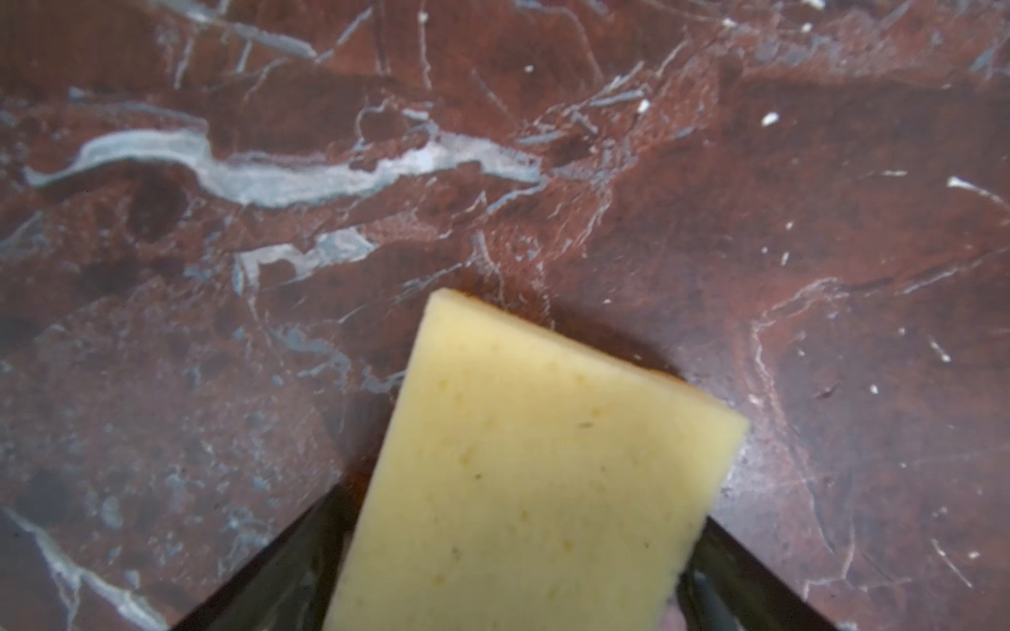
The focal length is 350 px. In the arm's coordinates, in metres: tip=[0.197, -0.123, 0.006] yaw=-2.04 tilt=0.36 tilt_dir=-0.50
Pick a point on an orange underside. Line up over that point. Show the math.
Orange underside: at (525, 464)
Spot straight below the gripper: (500, 519)
Error right in the picture ≈ 0.005 m
Error up in the picture ≈ 0.025 m
Picture right, in the arm's axes = (cos(yaw), sin(yaw)) = (cos(-2.04), sin(-2.04)) = (-0.452, -0.892)
Picture up, in the arm's axes = (-sin(yaw), cos(yaw)) = (0.892, -0.452)
Move = error right × picture right + error up × picture up = 0.005 × (-0.452, -0.892) + 0.025 × (0.892, -0.452) = (0.020, -0.016) m
New position = tip + move = (0.197, -0.123) + (0.020, -0.016) = (0.217, -0.139) m
Distance to move = √(0.020² + (-0.016)²) = 0.026 m
Lined up already (within 0.02 m)? 0.026 ≥ 0.02, so no
